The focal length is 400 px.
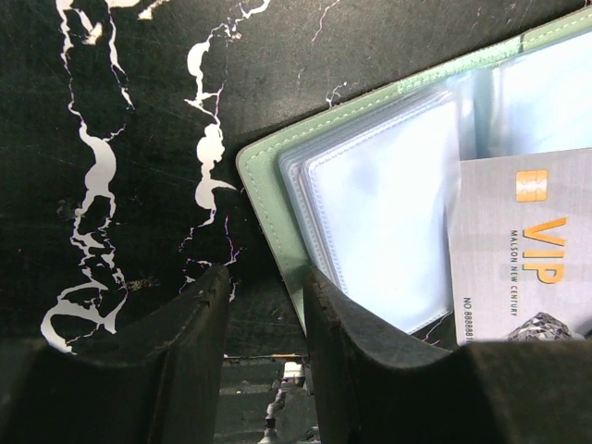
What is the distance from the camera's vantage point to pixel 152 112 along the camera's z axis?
11.5cm

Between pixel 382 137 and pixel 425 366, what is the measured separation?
96 millimetres

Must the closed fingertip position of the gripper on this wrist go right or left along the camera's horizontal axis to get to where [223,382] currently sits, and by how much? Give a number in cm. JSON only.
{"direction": "left", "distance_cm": 2.1}

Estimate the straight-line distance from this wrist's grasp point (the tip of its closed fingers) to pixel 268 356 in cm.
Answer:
5.0

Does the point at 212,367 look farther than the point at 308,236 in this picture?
No

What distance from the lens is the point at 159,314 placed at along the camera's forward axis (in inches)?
3.72

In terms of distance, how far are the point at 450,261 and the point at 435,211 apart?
0.95 inches

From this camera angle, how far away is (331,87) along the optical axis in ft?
0.421

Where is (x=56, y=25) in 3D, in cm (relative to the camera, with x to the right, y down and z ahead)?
(-6.2, -5.1, 9.9)

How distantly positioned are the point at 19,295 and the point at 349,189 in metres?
0.116

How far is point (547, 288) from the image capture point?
14.8 cm

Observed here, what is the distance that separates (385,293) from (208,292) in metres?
0.074

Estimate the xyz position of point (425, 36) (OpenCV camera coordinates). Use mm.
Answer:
(41, -59, 130)

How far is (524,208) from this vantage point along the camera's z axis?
13.8 centimetres

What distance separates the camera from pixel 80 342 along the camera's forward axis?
0.145 m

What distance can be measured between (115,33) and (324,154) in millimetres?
67

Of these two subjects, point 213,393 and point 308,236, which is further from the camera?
point 308,236

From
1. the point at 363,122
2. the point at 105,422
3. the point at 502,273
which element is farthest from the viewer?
the point at 502,273

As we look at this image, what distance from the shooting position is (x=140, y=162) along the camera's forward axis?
0.121m

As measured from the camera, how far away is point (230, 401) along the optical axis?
0.186 m

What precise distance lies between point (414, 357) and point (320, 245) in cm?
9.8

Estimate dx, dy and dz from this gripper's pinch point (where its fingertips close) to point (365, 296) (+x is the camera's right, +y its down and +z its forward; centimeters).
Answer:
(3.8, 0.9, 0.4)

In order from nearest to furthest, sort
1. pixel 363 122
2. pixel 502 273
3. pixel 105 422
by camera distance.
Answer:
pixel 105 422, pixel 363 122, pixel 502 273

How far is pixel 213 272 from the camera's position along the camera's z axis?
133 millimetres

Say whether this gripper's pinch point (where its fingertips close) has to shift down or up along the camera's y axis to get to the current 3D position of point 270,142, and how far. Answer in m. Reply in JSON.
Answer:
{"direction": "up", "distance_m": 0.044}

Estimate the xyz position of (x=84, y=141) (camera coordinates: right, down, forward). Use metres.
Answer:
(-0.062, -0.023, 0.113)

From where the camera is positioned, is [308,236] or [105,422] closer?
[105,422]
